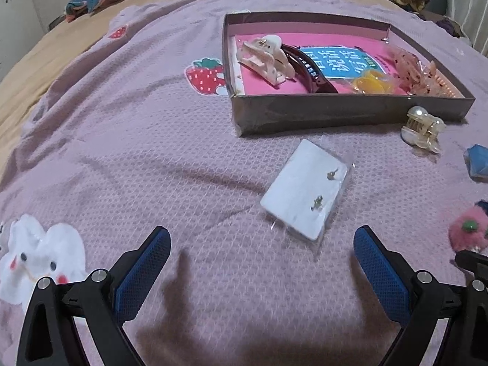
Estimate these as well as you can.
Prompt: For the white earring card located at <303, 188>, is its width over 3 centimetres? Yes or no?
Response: Yes.

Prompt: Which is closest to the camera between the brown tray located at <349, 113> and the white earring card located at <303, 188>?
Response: The white earring card.

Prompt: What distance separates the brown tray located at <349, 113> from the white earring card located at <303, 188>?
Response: 8.3 centimetres.

